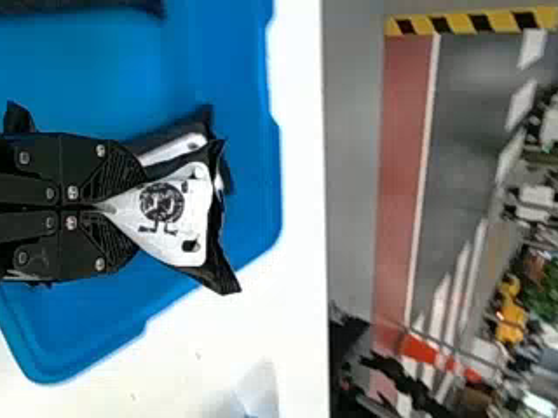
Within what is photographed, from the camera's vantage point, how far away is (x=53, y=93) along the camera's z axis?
0.834ft

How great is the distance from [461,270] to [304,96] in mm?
5863

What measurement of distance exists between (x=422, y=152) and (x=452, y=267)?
2.501 meters

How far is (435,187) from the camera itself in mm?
3653

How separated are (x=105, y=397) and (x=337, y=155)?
6.252ft

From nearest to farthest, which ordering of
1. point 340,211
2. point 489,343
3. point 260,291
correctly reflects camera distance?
point 260,291, point 340,211, point 489,343

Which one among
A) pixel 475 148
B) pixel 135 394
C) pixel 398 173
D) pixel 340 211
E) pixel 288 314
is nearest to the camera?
pixel 135 394

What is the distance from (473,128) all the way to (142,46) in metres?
4.695

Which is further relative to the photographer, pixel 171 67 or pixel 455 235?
pixel 455 235

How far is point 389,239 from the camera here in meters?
3.090

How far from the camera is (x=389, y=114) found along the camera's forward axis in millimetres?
2548

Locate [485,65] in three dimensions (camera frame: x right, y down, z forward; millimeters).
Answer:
(2229, -1559, 4123)

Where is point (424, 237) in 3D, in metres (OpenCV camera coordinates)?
(1.445, 0.286, 3.804)

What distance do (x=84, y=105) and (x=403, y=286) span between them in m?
3.727

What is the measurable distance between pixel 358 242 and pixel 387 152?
2.206 feet

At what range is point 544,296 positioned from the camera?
10.053 metres

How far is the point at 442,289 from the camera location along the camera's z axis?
4901mm

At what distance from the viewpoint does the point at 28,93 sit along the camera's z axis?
24.2 centimetres

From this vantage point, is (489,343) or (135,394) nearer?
(135,394)

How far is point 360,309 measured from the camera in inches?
114.99

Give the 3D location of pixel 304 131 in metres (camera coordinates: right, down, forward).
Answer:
(0.033, -0.103, 0.502)

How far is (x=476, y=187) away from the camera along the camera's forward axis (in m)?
5.125

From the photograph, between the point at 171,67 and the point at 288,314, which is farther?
the point at 288,314
